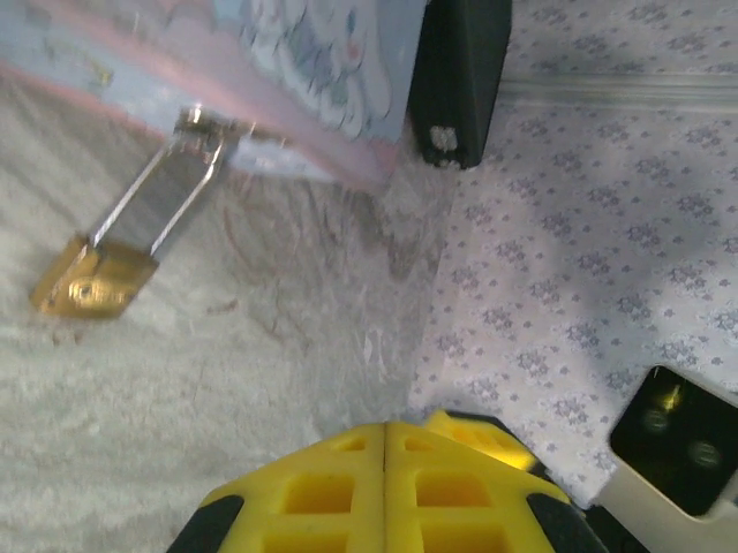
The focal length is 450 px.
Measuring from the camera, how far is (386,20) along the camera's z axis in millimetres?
169

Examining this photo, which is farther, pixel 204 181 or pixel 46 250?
pixel 204 181

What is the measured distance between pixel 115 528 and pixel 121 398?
0.06 m

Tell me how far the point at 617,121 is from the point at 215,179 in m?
0.74

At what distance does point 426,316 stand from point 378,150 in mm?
506

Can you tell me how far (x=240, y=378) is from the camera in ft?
0.85

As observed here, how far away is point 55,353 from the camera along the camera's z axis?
0.15 meters

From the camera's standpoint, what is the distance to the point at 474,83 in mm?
375

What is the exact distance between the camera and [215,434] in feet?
0.80

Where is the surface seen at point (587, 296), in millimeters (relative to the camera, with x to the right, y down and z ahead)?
(330, 30, 672)

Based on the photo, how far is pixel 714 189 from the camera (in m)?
0.67

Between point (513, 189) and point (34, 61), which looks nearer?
point (34, 61)

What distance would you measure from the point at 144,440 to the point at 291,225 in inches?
5.67

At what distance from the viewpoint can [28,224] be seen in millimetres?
136

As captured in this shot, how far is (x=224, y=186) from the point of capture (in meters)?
0.22

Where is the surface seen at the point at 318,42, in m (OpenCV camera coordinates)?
(-0.014, -0.068, 0.130)

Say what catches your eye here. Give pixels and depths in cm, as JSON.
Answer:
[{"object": "small brass-gold padlock", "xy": [98, 282], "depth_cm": 14.2}]

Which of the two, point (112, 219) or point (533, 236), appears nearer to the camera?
point (112, 219)
